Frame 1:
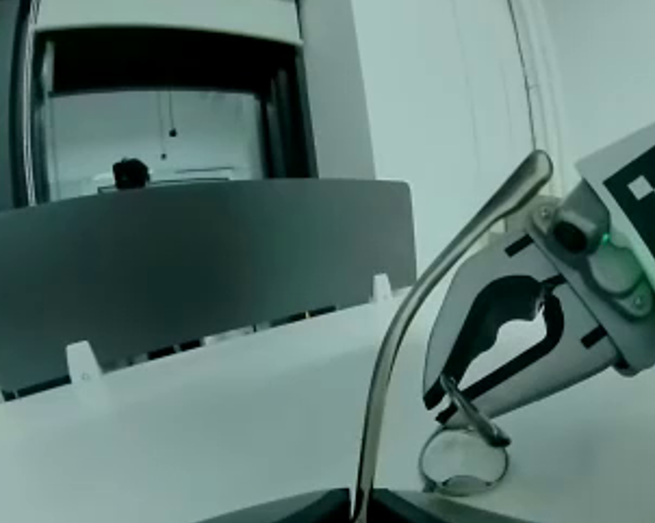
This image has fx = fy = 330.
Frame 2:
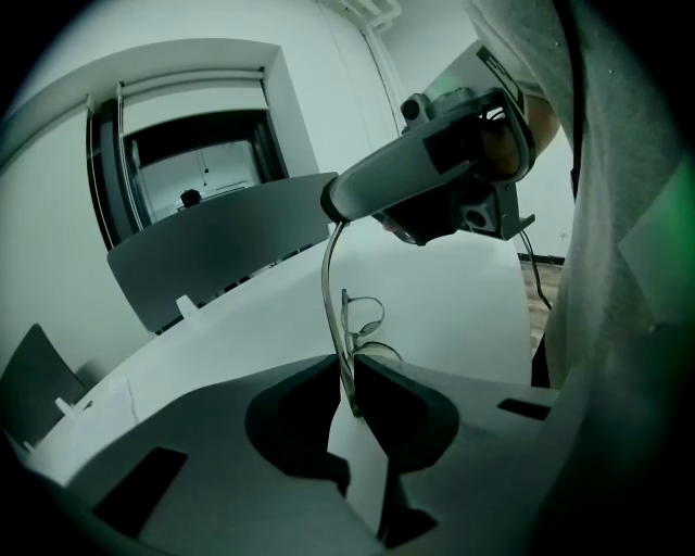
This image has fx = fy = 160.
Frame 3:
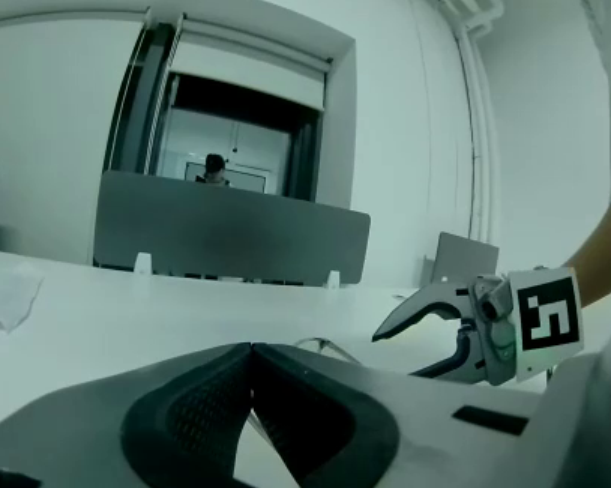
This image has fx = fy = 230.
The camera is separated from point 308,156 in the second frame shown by 0.653 meters.
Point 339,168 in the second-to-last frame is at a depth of 0.745 meters.
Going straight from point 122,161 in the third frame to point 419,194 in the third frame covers 1.312 meters.
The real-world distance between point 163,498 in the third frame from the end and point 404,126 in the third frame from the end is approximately 0.941 meters.
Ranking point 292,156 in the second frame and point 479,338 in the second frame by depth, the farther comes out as point 292,156 in the second frame.
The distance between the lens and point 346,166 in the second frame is 0.782 meters.
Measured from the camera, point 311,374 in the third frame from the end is 0.354 meters away.
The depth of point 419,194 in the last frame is 1.086 meters.
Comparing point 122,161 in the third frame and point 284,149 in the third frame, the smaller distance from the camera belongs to point 122,161 in the third frame.
